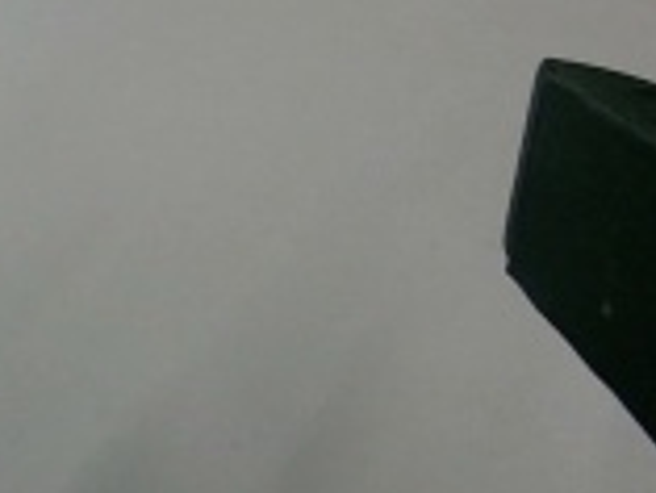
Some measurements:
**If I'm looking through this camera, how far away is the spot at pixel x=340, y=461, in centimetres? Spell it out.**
fifteen centimetres

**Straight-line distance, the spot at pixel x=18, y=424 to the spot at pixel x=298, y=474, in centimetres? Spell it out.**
five centimetres

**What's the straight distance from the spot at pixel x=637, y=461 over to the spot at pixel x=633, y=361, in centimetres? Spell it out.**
eight centimetres

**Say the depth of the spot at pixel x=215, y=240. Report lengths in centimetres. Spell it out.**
seventeen centimetres

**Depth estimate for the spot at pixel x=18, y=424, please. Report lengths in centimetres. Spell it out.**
fourteen centimetres

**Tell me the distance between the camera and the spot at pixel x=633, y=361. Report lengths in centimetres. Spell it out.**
ten centimetres

